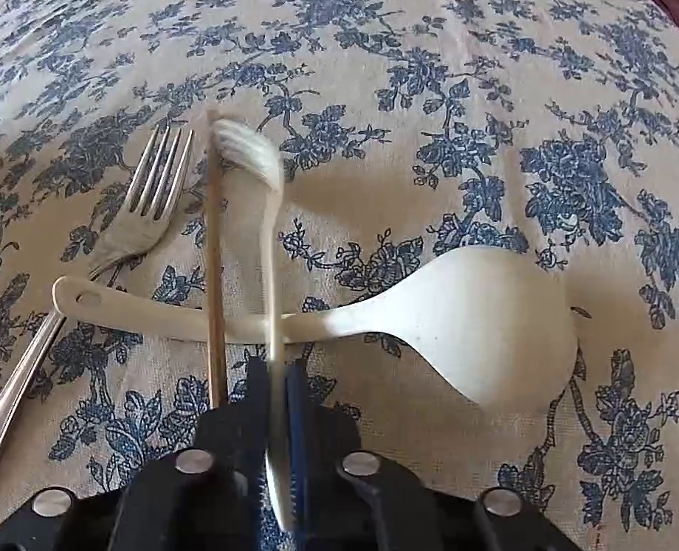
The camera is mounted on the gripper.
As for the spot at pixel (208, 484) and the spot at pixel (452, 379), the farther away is the spot at pixel (452, 379).
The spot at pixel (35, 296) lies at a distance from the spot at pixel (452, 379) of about 15.3 cm.
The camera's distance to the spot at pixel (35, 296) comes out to 15.0 cm.
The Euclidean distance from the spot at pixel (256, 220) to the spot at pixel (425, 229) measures 6.3 cm.
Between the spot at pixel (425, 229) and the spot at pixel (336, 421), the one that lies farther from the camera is the spot at pixel (425, 229).
